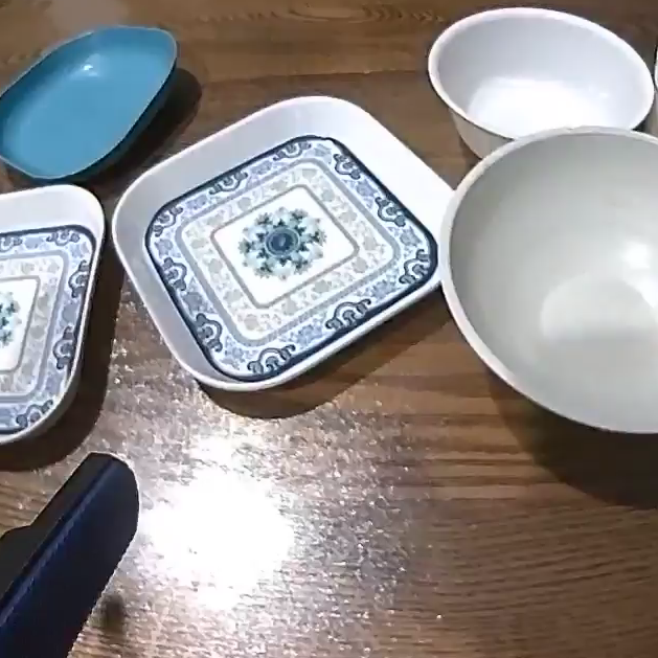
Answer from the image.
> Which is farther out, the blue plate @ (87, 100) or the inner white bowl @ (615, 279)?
the blue plate
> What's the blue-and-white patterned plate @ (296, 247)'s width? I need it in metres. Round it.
0.11 m
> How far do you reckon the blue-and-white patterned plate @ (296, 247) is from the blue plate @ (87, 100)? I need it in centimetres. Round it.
20 cm
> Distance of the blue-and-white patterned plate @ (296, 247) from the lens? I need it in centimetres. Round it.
30 cm
